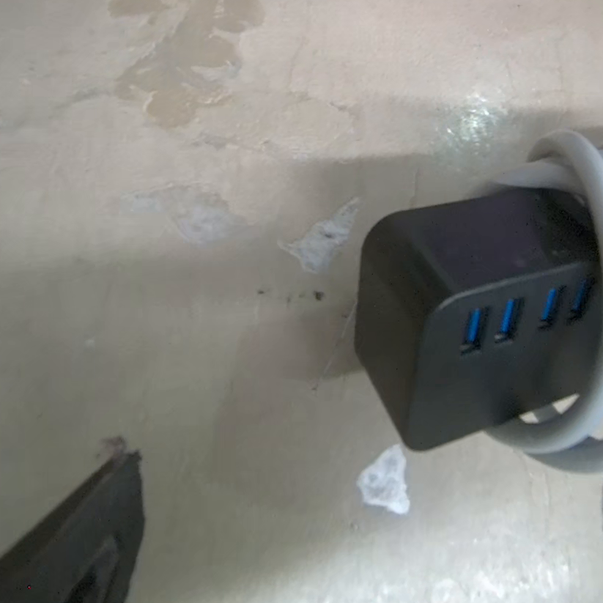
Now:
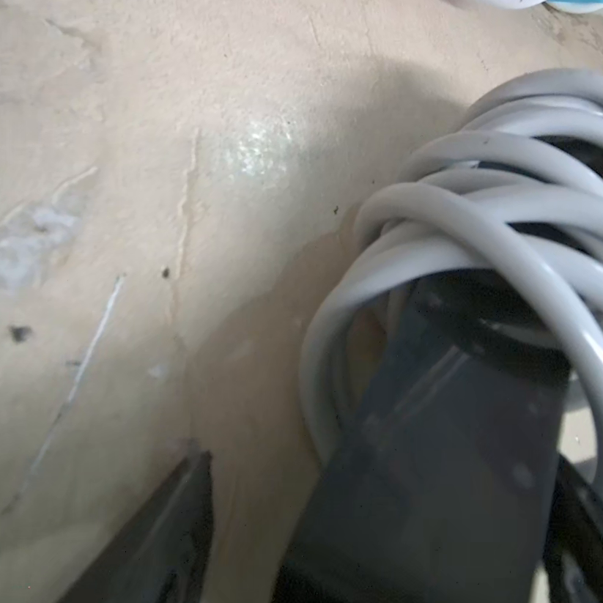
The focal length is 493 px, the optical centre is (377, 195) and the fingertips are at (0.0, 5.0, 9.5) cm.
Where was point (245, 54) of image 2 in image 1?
[452, 105]
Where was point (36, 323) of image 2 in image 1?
[326, 290]
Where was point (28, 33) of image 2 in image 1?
[320, 113]
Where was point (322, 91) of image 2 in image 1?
[512, 129]
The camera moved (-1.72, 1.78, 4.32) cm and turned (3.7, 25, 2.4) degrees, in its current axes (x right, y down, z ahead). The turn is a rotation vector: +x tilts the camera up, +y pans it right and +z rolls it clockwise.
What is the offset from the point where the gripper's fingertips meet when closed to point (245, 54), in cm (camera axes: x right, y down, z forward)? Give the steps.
Same point in image 1: (452, 105)
Lens distortion: small
Corrected for the turn = (452, 105) rotated by (-3.7, -25, -2.4) degrees = (229, 137)
Parallax in y = 137 − 54 = 83 px
Pixels from centre = 137 − 195 = -58 px
Depth = (focal length × move down − pixels from centre × move ahead) / parallax = (493 × 1.78 − (-58) × 4.32) / 83 = (877.54 − (-250.56)) / 83 = 1128.1 / 83 = 13.6 cm
Right of the camera ≈ -3.6 cm
Down from the camera ≈ -3.6 cm
From the fingertips = (right, down, depth) − fingertips = (-3.6, -3.6, 13.6) − (0.0, 5.0, 9.5) = (-3.6, -8.6, 4.1) cm
Between the fingers? no
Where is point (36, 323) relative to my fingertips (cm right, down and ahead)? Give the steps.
Same point in image 1: (326, 290)
Lens distortion: small
Corrected for the turn = (326, 290) rotated by (-3.7, -25, -2.4) degrees = (85, 349)
Parallax in x = 85 − 36 = 49 px
Pixels from centre = 85 − 377 = -292 px
Depth = (focal length × move right − pixels from centre × move ahead) / parallax = (493 × (-1.72) − (-292) × 4.32) / 49 = (-847.96 − (-1261.44)) / 49 = 413.48 / 49 = 8.4 cm
Right of the camera ≈ -5.8 cm
Down from the camera ≈ 2.0 cm
From the fingertips = (right, down, depth) − fingertips = (-5.8, 2.0, 8.4) − (0.0, 5.0, 9.5) = (-5.8, -3.0, -1.1) cm
Between the fingers? no
